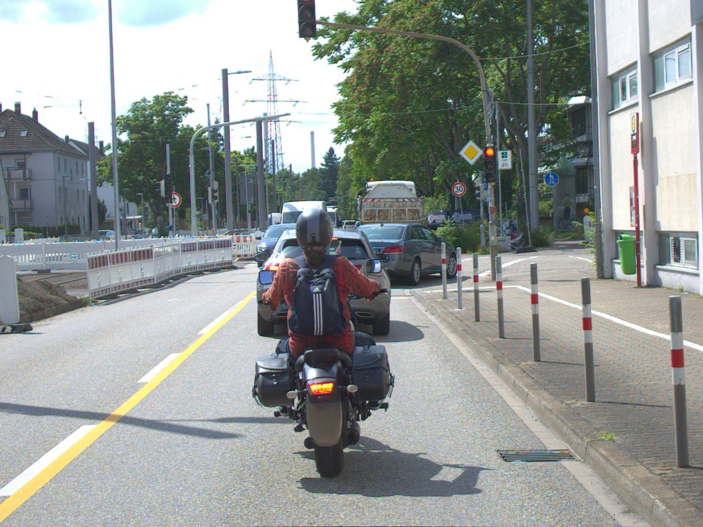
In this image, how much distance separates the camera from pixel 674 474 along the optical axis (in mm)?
8511

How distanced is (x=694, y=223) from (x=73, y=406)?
15.0 meters

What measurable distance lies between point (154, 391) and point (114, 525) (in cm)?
601

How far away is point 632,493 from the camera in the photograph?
8.44m

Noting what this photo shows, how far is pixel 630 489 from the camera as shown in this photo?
8.55 metres

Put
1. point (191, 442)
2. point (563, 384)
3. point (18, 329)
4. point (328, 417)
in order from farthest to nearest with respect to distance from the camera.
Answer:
point (18, 329), point (563, 384), point (191, 442), point (328, 417)

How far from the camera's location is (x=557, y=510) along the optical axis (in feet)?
26.9

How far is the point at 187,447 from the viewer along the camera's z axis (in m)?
10.6

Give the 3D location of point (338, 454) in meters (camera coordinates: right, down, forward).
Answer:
(-0.07, 1.08, 8.60)

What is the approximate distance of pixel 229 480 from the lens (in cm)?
925

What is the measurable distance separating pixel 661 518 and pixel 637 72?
2368cm

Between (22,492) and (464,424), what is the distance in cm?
400

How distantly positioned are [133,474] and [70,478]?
387 mm

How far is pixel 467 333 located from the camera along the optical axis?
20.3 meters

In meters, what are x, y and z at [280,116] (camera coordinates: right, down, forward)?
(-2.78, -5.78, 59.38)

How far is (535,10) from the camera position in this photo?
66370 millimetres

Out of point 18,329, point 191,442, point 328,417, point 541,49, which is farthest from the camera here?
point 541,49

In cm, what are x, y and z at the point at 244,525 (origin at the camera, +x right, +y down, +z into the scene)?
(-55, 135, 783)

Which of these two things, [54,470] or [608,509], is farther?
[54,470]

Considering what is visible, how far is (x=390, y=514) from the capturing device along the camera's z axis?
8175mm

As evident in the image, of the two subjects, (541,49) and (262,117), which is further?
(541,49)

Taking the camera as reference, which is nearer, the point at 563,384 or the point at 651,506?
the point at 651,506

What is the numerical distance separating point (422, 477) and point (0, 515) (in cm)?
265
